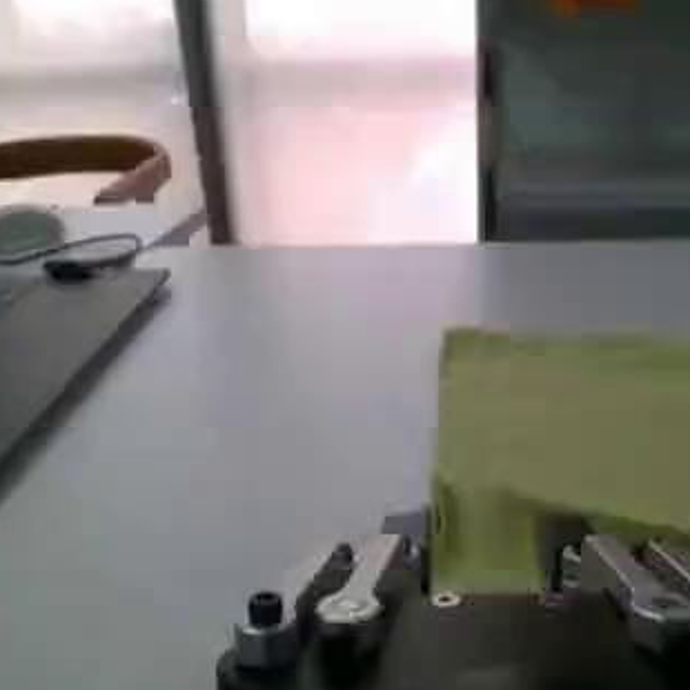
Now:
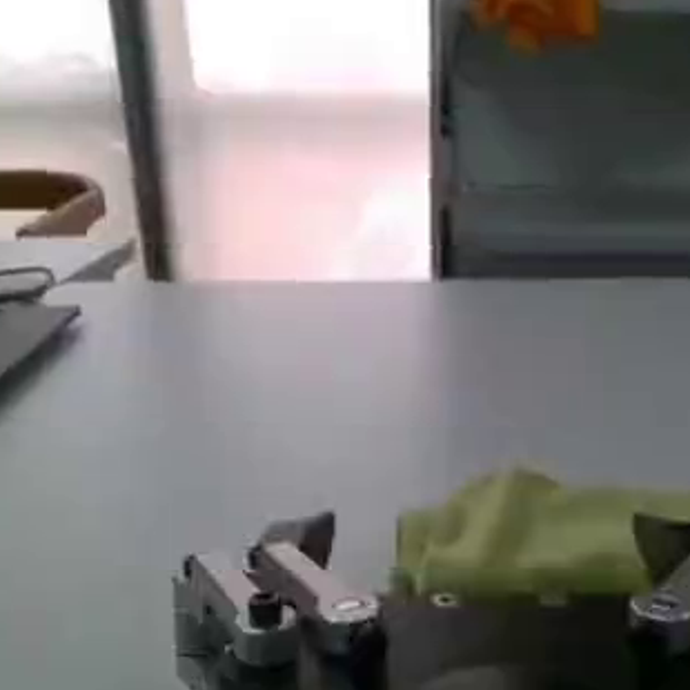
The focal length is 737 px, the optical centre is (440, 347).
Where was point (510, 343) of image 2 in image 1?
[537, 303]
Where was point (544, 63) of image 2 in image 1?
[589, 22]
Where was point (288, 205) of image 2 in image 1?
[341, 166]
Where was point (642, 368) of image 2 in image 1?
[650, 325]
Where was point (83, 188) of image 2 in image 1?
[150, 152]
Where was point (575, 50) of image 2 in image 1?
[620, 8]
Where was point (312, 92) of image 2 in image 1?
[363, 54]
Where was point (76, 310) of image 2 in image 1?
[166, 274]
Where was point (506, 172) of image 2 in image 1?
[551, 131]
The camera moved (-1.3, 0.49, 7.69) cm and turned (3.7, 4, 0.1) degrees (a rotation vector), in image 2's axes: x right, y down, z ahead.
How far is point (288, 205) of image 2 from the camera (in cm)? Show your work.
In image 1: (341, 166)
Lens distortion: small
Without the rotation = (341, 166) rotated by (-3.7, -4, -0.1) degrees = (289, 214)
Parallax in y = 214 - 205 = 9 px, too small to triangulate
Estimated depth ≈ 175.9 cm
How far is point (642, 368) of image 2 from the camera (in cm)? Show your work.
In image 1: (650, 325)
Lens distortion: small
Without the rotation = (650, 325) rotated by (-3.7, -4, -0.1) degrees = (595, 372)
Parallax in x = 595 - 642 = -47 px
Pixels from centre = 595 - 440 = 155 px
Depth = (focal length × move right - pixels from centre × move ahead) / parallax = (737 × (-1.3) - 155 × 7.69) / (-47) = (-958.1 - 1191.95) / (-47) = -2150.05 / (-47) = 45.7 cm
